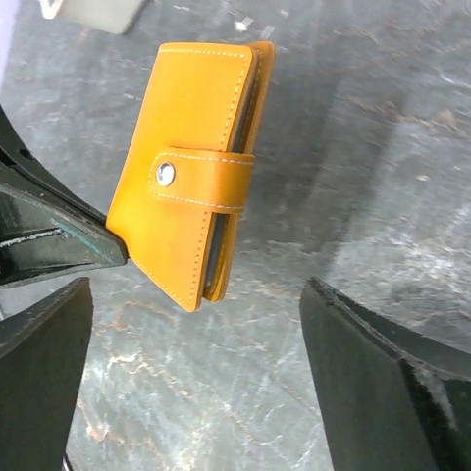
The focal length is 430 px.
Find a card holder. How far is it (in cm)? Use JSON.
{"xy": [177, 206], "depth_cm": 17.0}
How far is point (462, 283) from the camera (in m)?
0.146
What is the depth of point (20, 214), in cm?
21.3
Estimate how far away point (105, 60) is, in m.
0.373
